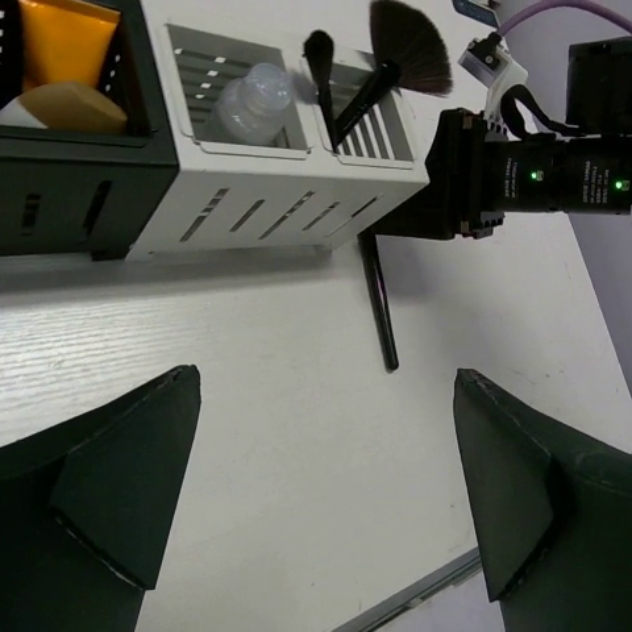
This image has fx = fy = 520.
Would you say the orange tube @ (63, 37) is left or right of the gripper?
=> Left
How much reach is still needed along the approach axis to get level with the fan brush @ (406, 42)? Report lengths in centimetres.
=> 30.5 centimetres
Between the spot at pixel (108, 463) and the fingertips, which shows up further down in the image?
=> The spot at pixel (108, 463)
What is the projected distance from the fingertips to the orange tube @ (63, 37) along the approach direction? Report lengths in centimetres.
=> 19.3 centimetres
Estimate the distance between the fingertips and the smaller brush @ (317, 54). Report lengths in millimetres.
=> 234 millimetres
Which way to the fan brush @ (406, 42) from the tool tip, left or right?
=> Right
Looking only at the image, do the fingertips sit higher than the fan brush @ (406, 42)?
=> No
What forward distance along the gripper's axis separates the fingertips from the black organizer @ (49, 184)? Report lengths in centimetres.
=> 12.2 centimetres
